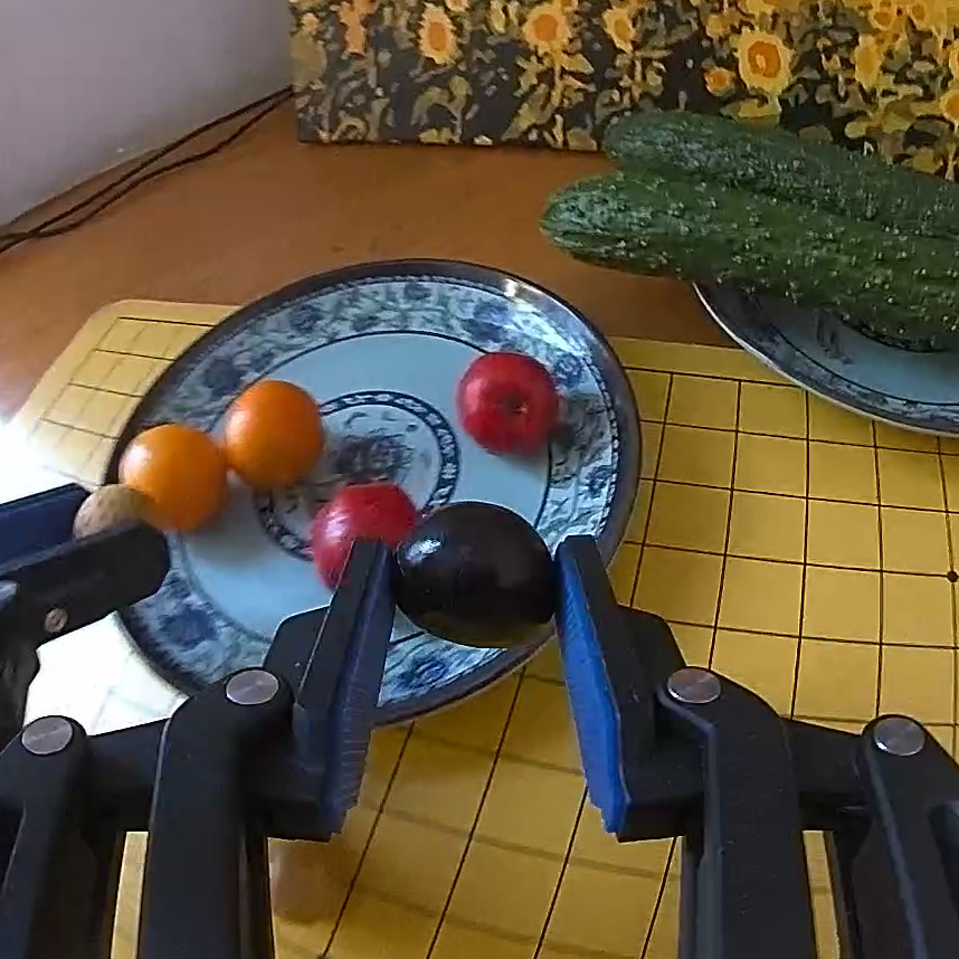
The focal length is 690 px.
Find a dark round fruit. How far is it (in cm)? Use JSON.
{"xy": [478, 575], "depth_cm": 10.8}
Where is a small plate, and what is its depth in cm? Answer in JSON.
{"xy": [938, 392], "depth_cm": 19.0}
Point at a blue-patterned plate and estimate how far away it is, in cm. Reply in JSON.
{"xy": [379, 342], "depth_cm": 25.1}
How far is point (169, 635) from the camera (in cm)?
17.0
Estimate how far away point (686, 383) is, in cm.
22.1
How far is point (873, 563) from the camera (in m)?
0.17
